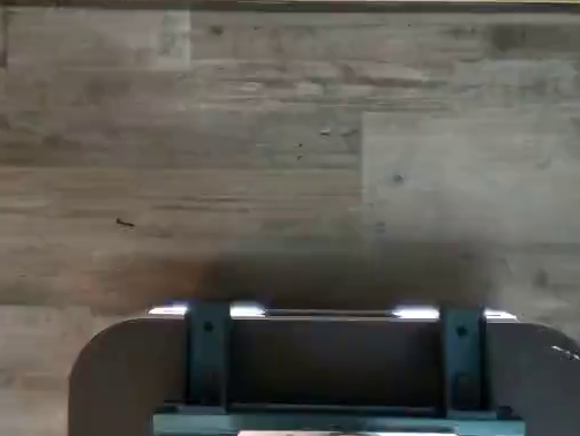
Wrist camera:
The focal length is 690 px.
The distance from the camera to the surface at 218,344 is 63.7 centimeters.
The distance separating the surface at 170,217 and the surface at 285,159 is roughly 18.5 centimeters.
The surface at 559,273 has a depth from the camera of 98.8 centimeters.
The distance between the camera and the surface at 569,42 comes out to 98.6 centimeters.
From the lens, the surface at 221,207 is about 99.4 centimeters away.
